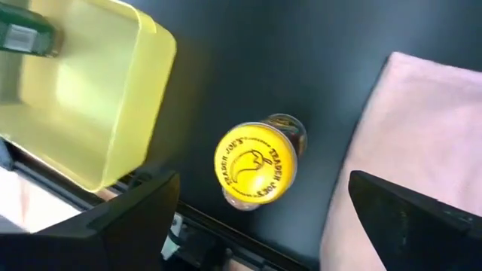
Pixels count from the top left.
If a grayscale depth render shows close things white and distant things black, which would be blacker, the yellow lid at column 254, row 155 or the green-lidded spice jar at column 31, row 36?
The green-lidded spice jar

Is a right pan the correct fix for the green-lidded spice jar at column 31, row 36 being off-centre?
No

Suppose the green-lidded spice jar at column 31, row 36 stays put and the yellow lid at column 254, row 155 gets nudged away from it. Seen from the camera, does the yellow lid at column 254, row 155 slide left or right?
Right

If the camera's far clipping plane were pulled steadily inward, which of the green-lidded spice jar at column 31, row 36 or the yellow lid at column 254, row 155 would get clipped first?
The green-lidded spice jar

